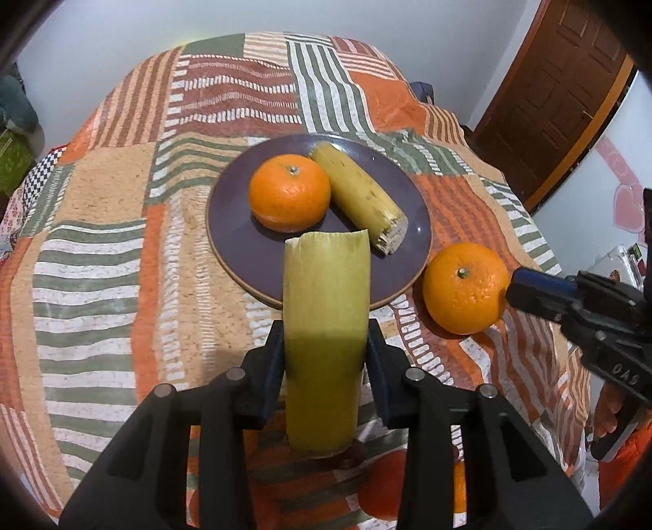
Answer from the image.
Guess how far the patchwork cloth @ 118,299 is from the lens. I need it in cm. Somewhere near 14.5 centimetres.
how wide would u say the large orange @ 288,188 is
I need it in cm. Probably around 6.1 centimetres.
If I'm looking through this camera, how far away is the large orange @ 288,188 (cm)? Maybe 16.7 centimetres.
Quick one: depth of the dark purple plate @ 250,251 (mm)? Somewhere near 176 millimetres.
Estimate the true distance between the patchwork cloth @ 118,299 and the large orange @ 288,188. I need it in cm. About 16.0 centimetres apart.
